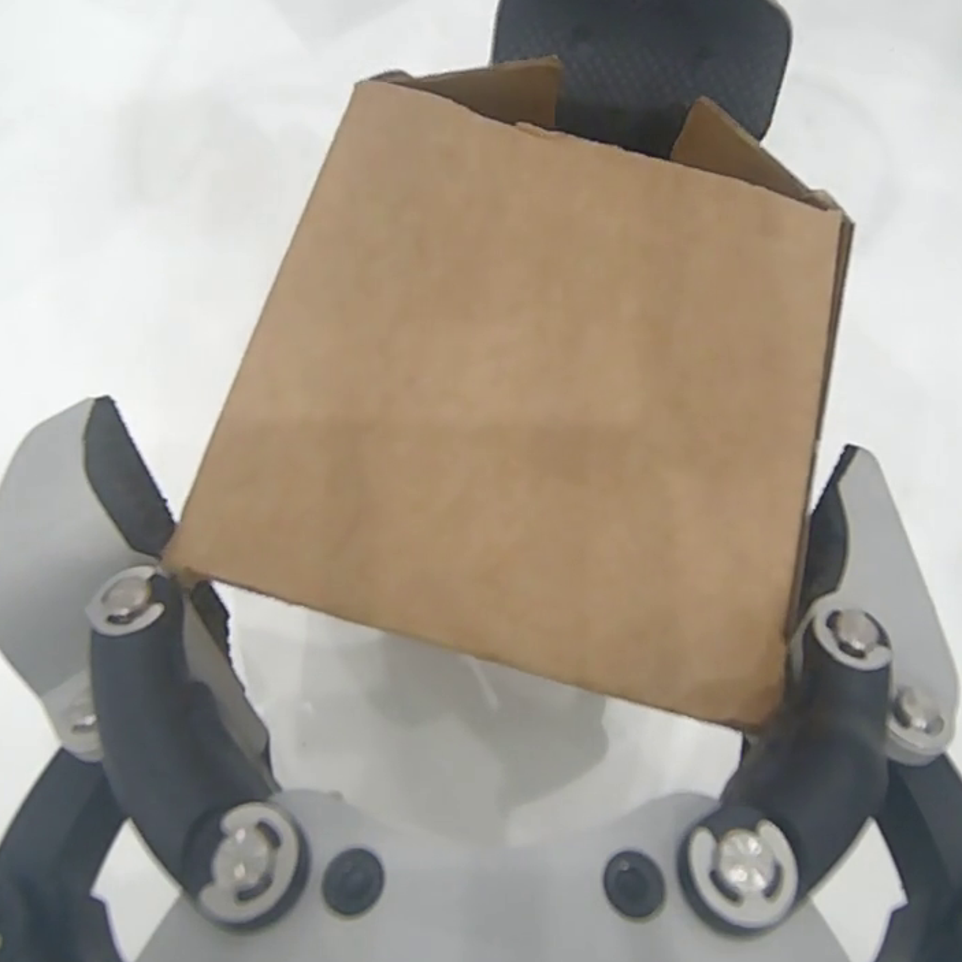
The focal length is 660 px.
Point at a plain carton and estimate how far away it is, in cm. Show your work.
Pixel: (541, 346)
Opposite edges: (272, 286), (816, 443)
Size in the image = √((816 − 272)² + (443 − 286)²) = 566 px
True size ≈ 8.1 cm
Depth = focal length × true size / size in the image = 660 × 8.1 / 566 = 9.4 cm
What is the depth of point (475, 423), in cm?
8.8
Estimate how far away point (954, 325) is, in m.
0.188
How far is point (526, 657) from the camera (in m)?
0.085
